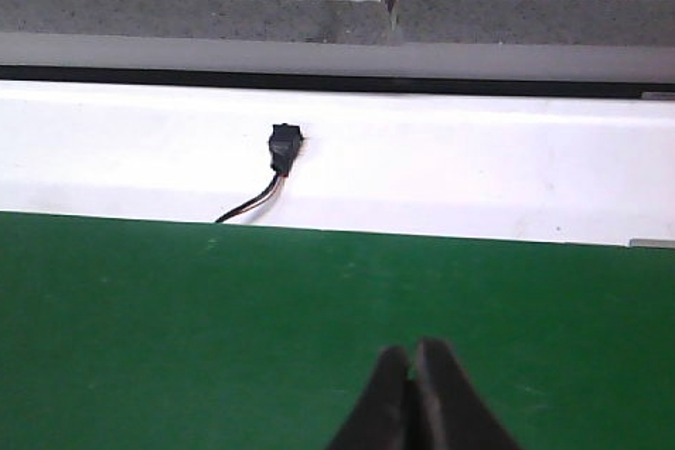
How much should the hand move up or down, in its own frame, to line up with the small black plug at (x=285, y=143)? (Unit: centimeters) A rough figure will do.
Down: 6 cm.
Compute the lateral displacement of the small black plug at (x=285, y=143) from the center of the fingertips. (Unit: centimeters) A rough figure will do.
Left: 9 cm.
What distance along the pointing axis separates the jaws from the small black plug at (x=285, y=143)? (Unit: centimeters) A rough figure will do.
39 cm.
